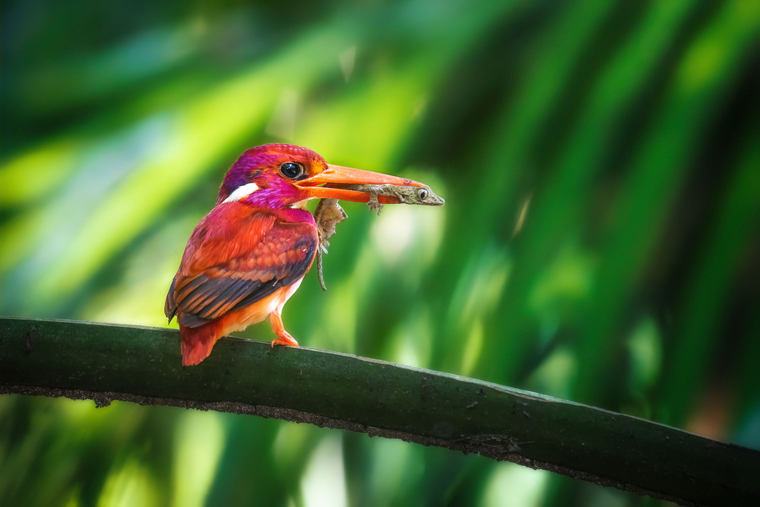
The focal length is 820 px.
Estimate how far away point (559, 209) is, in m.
0.350
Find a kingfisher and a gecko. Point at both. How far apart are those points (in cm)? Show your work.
Kingfisher: pixel (255, 244), depth: about 26.4 cm
Gecko: pixel (374, 191), depth: about 26.5 cm
Offset in the image plane: about 4.2 cm
Depth offset = 26.5 - 26.4 = 0.1 cm
Distance = sqrt(offset in the image plane^2 + depth offset^2) = sqrt(4.2^2 + 0.1^2) = 4.2 cm
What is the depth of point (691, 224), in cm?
36.2
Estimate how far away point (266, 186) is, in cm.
27.5
